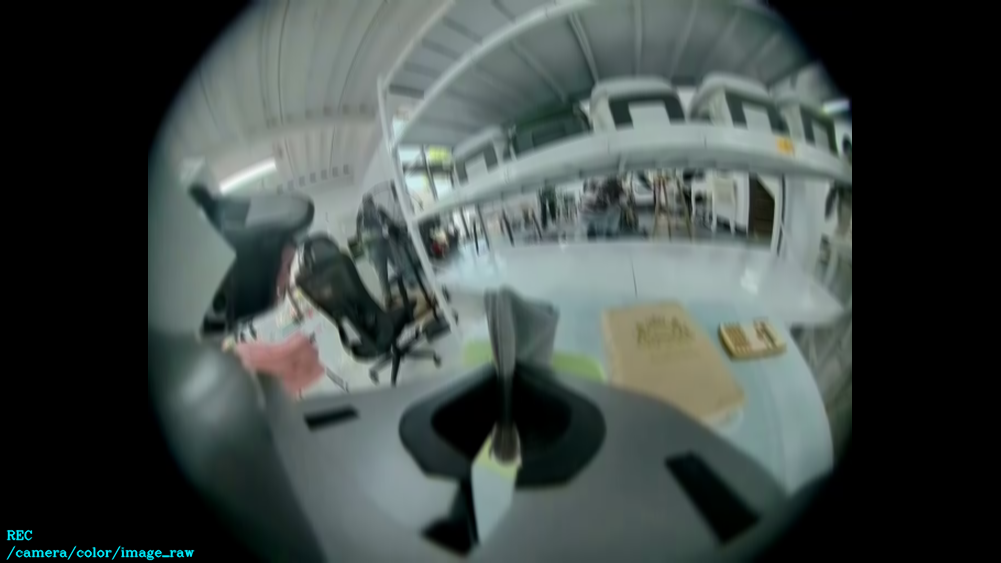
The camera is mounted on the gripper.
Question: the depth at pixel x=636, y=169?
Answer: 23 in

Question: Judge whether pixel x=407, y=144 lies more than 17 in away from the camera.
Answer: yep

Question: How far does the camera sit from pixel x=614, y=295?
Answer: 16 in

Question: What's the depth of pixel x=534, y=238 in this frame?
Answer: 105 in

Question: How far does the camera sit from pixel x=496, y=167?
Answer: 16 in

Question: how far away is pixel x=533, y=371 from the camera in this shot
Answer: 3 in

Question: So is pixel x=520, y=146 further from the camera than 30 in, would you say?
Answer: nope

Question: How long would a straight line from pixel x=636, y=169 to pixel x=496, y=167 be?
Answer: 28 in

